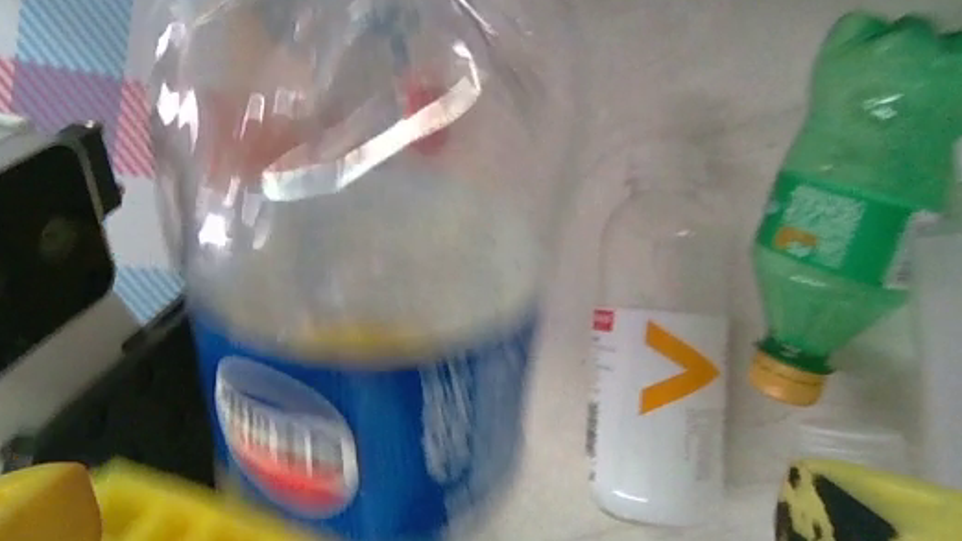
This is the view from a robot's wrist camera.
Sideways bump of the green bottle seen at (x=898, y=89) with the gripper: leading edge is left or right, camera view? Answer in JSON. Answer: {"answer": "right"}
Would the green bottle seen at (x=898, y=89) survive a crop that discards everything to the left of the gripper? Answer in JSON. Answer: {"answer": "yes"}
